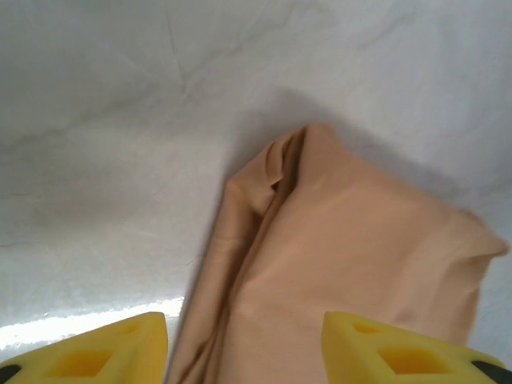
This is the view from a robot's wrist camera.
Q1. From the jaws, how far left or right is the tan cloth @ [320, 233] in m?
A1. 0.034 m right

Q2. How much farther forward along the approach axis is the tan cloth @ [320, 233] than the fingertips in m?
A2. 0.059 m

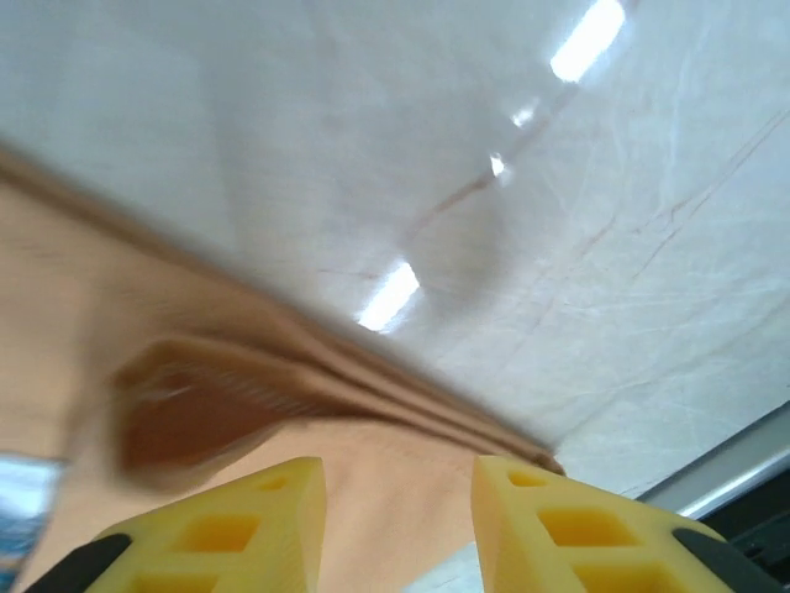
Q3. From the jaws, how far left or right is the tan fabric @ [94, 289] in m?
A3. 0.060 m left

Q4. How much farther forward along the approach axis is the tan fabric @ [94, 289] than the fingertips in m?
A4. 0.018 m

